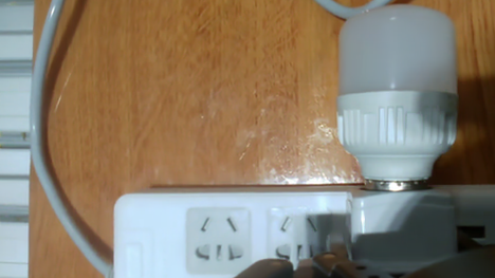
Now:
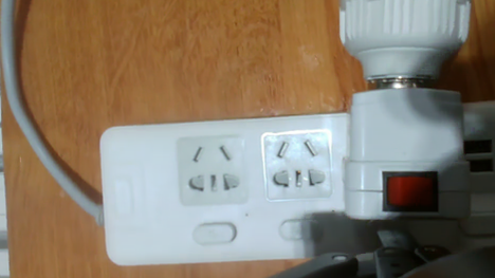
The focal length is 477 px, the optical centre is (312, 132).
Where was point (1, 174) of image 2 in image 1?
[26, 225]
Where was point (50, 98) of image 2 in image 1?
[77, 156]
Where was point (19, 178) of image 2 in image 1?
[43, 229]
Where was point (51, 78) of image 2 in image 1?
[79, 137]
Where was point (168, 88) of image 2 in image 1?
[189, 152]
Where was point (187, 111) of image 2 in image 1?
[206, 175]
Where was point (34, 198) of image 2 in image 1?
[56, 249]
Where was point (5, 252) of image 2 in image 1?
out of view
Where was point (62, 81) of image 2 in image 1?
[90, 140]
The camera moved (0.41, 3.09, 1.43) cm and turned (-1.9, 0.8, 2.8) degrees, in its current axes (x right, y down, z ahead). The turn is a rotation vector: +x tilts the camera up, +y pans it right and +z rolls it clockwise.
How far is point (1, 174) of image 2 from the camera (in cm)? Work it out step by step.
In image 1: (26, 225)
Lens distortion: small
Without the rotation = (26, 225) rotated by (1.9, -0.8, -2.8) degrees = (23, 223)
Shift in y = 223 - 174 = 49 px
Pixels from centre = 223 - 132 = 91 px
Depth = (focal length * move down - pixels from centre * move ahead) / shift = (477 * 3.09 - 91 * 1.43) / 49 = (1473.93 - 130.13) / 49 = 1343.8 / 49 = 27.4 cm
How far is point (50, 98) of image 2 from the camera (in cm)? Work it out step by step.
In image 1: (77, 156)
Lens distortion: small
Without the rotation = (77, 156) rotated by (1.9, -0.8, -2.8) degrees = (70, 152)
Shift in y = 152 - 98 = 54 px
Pixels from centre = 152 - 132 = 20 px
Depth = (focal length * move down - pixels from centre * move ahead) / shift = (477 * 3.09 - 20 * 1.43) / 54 = (1473.93 - 28.6) / 54 = 1445.33 / 54 = 26.8 cm
